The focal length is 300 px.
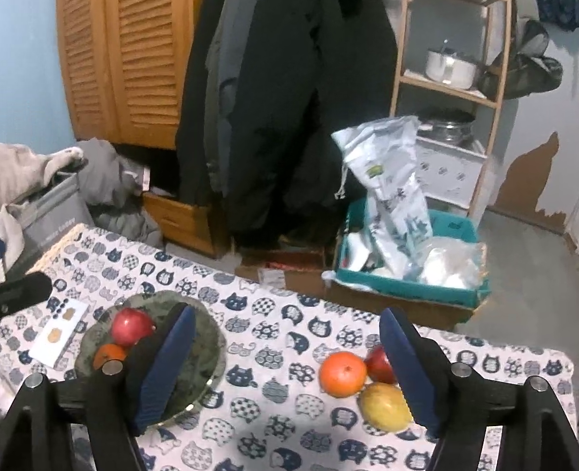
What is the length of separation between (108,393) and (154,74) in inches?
35.56

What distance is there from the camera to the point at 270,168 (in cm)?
66.8

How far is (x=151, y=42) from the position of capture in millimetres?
652

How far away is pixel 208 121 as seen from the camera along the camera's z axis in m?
0.65

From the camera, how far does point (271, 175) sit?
68.4cm

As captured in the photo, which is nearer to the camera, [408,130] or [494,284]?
[408,130]

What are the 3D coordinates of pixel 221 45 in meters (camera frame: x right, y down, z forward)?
(-0.151, -0.423, 0.552)

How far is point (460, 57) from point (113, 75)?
1.05m

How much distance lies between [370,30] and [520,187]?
1292mm

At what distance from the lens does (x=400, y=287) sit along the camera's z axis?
571 mm

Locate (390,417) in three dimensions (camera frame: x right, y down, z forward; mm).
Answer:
(127, 226, 305)

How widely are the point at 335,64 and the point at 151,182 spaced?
2.762 ft

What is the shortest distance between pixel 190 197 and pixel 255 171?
250 millimetres

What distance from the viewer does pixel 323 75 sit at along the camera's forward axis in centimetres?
56.8

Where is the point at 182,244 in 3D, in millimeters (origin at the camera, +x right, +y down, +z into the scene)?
(-420, 37, 1121)

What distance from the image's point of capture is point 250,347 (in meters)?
0.42

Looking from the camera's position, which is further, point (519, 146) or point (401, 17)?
point (519, 146)

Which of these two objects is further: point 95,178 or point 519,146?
point 519,146

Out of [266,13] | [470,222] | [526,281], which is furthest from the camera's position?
[526,281]

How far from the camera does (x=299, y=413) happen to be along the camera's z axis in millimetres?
350

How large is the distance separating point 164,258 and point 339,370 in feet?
1.30

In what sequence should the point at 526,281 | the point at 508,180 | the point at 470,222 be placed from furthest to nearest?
the point at 508,180
the point at 526,281
the point at 470,222

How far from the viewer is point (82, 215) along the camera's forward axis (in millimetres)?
649
